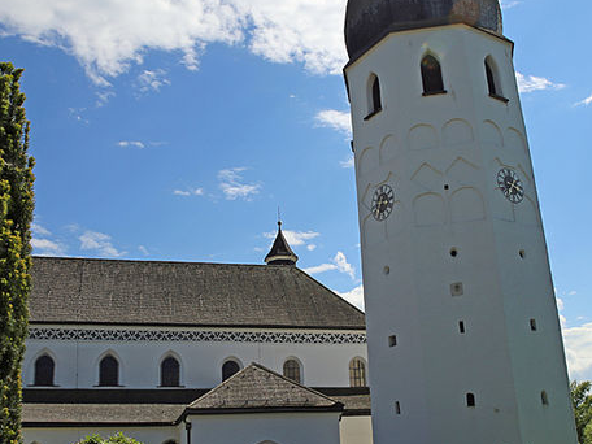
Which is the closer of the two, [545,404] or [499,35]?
[545,404]

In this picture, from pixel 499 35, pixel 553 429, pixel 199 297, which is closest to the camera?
pixel 553 429

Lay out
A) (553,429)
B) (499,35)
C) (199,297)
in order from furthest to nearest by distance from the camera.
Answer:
1. (199,297)
2. (499,35)
3. (553,429)

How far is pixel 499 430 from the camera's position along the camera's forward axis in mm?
23462

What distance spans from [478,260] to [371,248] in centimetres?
454

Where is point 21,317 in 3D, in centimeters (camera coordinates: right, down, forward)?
(-345, 120, 849)

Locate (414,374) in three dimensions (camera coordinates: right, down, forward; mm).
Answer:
(4325, 5571, 24973)

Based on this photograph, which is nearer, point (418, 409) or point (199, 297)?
point (418, 409)

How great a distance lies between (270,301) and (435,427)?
45.1 feet

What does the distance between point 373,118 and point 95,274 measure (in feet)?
53.6

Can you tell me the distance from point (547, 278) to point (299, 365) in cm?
1291

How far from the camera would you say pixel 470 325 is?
24.9 m

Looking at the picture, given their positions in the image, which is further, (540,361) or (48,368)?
(48,368)

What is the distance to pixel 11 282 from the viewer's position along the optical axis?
831 centimetres

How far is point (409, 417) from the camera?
24.9m

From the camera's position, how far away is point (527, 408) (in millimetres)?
23817

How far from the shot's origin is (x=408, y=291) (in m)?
26.0

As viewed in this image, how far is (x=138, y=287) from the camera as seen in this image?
34.8 meters

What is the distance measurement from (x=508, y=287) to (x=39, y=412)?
1904 cm

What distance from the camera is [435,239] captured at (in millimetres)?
26087

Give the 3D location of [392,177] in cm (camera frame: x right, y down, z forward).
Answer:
(384, -177, 2752)

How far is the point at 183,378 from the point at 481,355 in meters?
14.4

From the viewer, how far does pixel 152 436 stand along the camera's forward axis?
27426 millimetres
